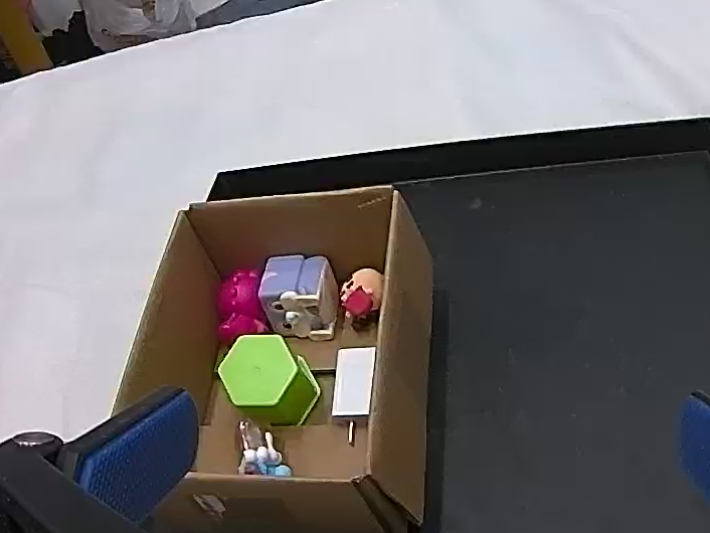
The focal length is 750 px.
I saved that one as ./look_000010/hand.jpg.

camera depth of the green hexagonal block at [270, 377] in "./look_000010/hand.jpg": 16.6 in
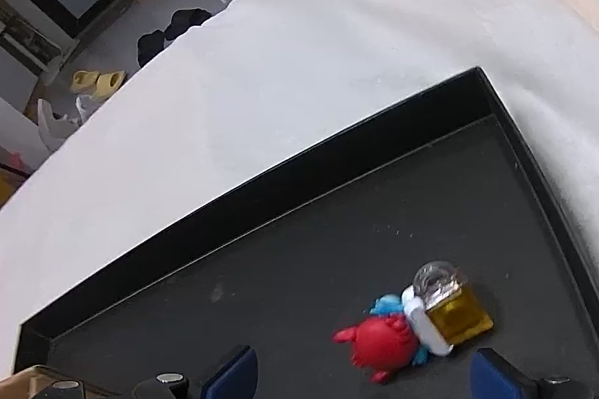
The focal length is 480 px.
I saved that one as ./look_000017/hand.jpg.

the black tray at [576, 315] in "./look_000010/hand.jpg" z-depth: 18.8 in
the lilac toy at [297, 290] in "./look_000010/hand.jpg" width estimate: 2.0 in
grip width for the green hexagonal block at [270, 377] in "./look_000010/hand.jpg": 2.5 in
